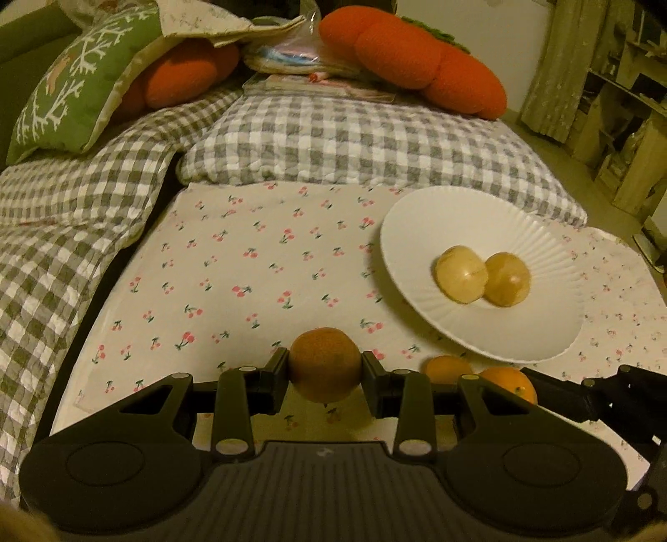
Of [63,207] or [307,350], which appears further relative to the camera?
[63,207]

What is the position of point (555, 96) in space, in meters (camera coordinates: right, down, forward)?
(1.540, -1.252, 1.334)

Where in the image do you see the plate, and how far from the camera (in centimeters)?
[417,217], 28.3 centimeters

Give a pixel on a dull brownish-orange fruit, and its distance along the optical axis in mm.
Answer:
(324,363), 128 mm

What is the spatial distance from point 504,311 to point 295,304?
0.187 metres

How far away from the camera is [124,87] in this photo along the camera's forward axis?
30.2 centimetres

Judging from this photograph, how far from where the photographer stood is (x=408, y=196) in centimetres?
28.8

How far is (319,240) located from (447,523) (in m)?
0.282

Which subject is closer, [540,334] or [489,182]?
[540,334]

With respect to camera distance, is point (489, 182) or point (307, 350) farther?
point (489, 182)

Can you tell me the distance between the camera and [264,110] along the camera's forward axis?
363 mm

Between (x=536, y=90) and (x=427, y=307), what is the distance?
7.506 ft

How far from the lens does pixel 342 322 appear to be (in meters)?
0.247

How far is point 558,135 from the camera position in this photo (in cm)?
152.7

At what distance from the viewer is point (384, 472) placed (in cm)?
5.3

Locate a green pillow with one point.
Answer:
[79,91]

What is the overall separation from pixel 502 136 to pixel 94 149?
600 millimetres

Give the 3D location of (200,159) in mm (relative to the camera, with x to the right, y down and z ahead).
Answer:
(-152, -154, 339)

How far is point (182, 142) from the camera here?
37.8cm

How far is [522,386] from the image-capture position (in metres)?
0.121
